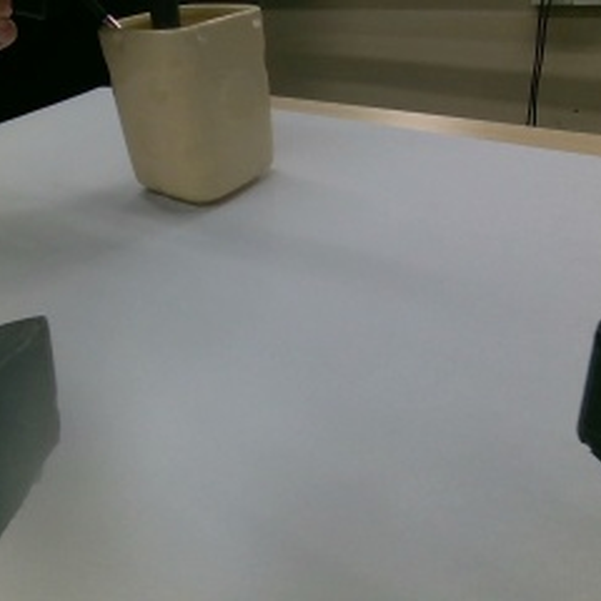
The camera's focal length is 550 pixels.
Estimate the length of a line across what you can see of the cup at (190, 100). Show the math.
Real size ≈ 9.8 cm
Edges: (117, 108), (269, 92)
Apparent size = √((269 − 117)² + (108 − 92)²) = 153 px
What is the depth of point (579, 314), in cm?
23.4
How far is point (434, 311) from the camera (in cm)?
24.6
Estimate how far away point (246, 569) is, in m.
0.159
